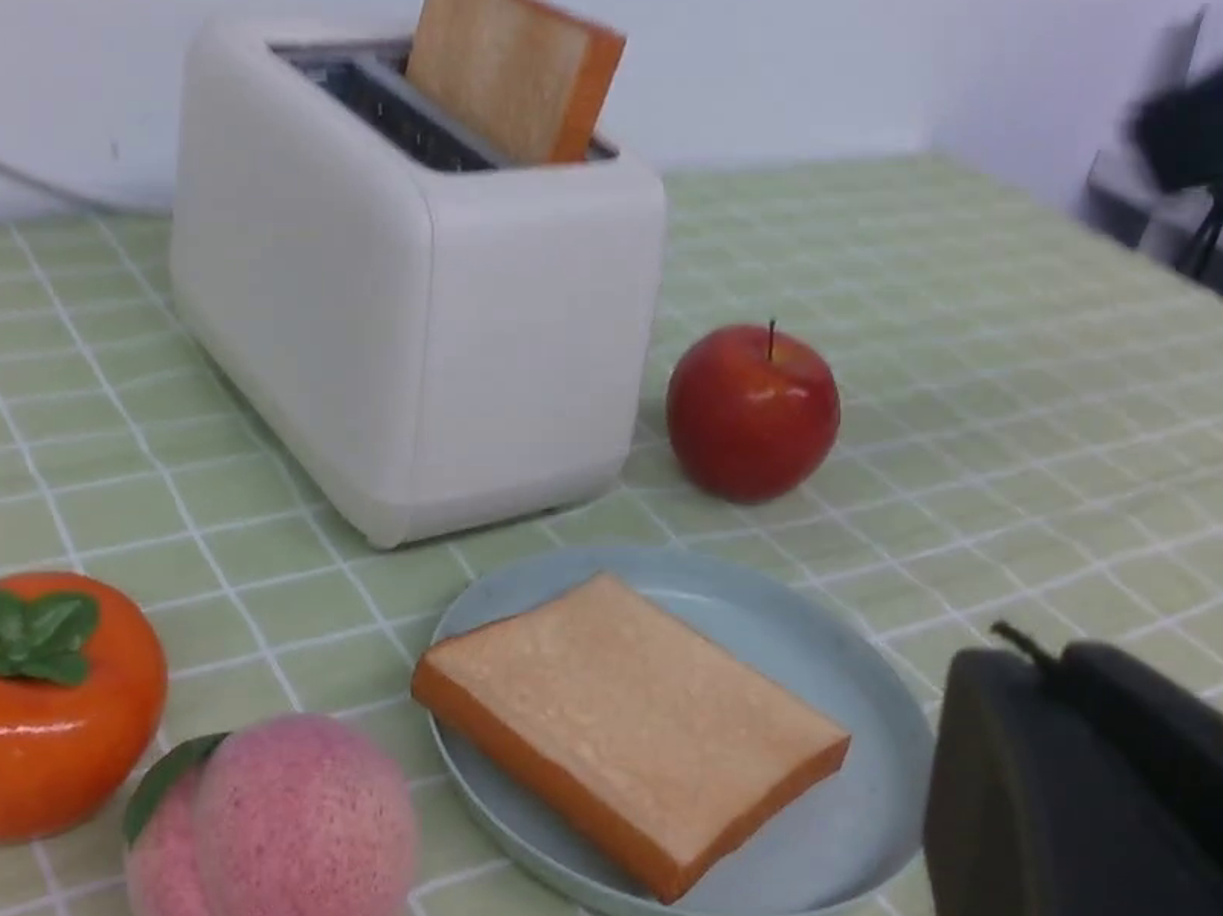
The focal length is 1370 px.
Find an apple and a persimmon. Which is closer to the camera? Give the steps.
Apple: pixel (754, 386), depth: about 61.3 cm
Persimmon: pixel (22, 680), depth: about 40.3 cm
Depths: 40.3 < 61.3
Closer to the camera: persimmon
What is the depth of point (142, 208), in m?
0.83
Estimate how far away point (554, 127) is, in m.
0.54
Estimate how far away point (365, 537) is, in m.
0.56
